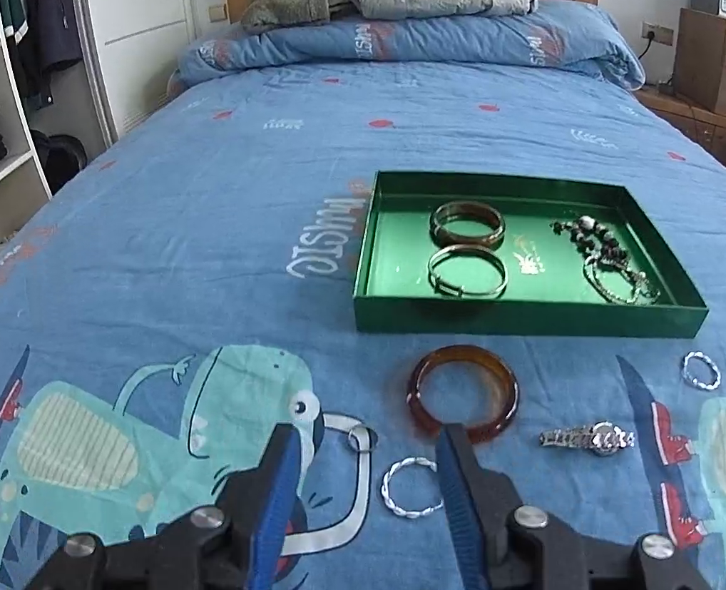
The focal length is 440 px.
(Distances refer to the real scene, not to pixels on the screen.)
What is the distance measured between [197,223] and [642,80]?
59.07 inches

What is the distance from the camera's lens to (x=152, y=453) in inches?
10.64

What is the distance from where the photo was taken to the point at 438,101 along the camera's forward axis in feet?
2.756

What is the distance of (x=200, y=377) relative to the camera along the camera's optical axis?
0.317 metres

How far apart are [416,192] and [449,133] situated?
10.04 inches

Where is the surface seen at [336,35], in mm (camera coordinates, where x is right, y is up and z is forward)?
(-84, 819, 1205)

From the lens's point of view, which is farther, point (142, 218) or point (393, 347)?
point (142, 218)

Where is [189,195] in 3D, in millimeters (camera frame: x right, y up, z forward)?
(-239, 139, 562)

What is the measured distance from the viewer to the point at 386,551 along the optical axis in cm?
21.6

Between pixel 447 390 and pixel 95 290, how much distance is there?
0.379m

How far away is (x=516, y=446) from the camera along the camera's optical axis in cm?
25.6

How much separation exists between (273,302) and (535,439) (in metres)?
0.236

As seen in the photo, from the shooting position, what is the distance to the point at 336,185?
21.08 inches

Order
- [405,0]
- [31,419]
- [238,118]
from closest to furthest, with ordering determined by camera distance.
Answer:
[31,419]
[238,118]
[405,0]

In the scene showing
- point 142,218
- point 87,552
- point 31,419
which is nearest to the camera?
point 87,552

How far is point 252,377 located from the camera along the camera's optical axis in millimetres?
313

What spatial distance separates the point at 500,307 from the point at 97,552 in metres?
0.291

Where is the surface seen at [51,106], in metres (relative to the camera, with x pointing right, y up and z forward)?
(-1.153, 0.717, 1.213)

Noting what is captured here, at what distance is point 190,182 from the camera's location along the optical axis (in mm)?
598

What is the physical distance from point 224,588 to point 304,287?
326 mm

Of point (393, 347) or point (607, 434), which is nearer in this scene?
point (607, 434)

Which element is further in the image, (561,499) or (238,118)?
(238,118)

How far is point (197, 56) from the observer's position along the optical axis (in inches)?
49.00
